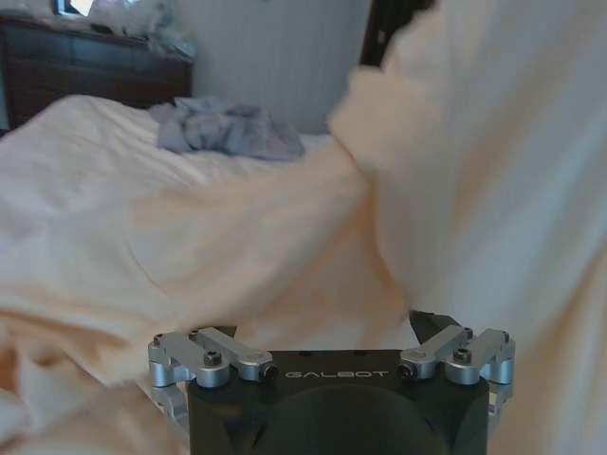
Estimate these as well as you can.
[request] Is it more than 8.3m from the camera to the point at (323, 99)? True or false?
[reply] false
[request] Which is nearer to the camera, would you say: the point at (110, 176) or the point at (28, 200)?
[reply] point at (28, 200)
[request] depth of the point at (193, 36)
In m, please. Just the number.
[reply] 2.74
